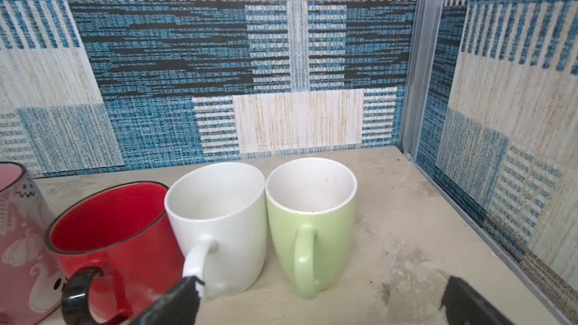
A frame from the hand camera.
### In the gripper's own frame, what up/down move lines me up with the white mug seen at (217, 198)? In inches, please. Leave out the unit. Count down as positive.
2.7

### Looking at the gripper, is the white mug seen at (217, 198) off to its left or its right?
left

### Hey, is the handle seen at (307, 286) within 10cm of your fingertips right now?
Yes

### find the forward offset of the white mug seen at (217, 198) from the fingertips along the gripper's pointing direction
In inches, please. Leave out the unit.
5.9

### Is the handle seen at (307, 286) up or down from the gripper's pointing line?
down

